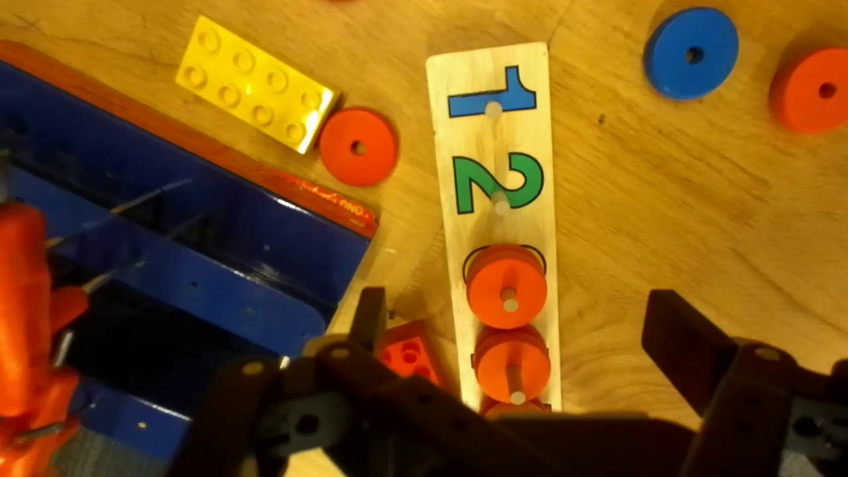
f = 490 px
If the camera's axes are x right, y down, z forward, what are the coordinates of the blue disc relative to the camera, in inches? [4.7, -3.3, 8.5]
